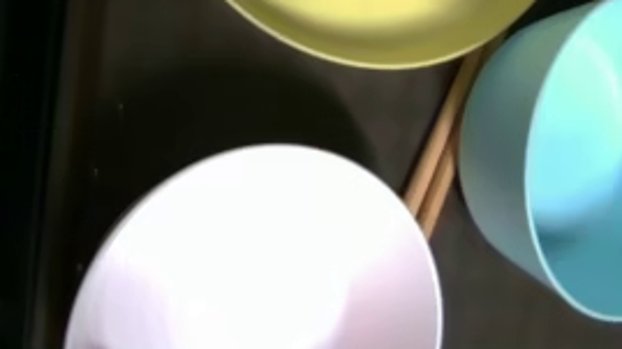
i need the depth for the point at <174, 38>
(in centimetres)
24.8 centimeters.
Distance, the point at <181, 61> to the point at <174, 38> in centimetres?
0.8 centimeters.
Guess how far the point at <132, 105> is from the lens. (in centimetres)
24.4 centimeters.
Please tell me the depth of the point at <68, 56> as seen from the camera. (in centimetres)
23.1 centimeters.
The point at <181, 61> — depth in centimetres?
25.0 centimeters.
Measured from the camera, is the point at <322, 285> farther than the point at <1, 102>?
Yes.
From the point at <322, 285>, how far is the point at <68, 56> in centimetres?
12.1 centimeters.
